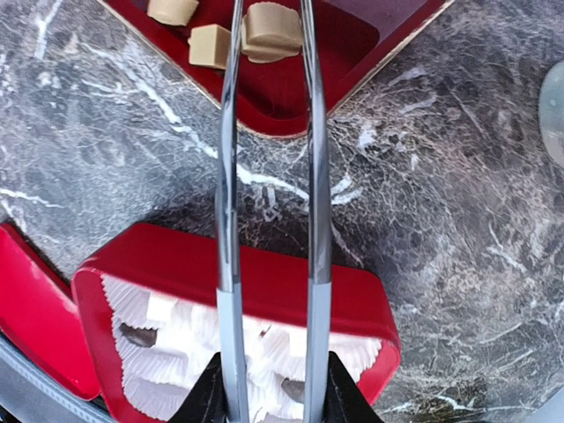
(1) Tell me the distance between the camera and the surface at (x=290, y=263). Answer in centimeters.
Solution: Relative to the camera, the surface at (x=290, y=263) sits at a depth of 17.4 cm.
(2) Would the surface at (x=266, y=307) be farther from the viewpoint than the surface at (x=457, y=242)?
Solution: Nope
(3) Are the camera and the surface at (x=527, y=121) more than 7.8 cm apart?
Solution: Yep
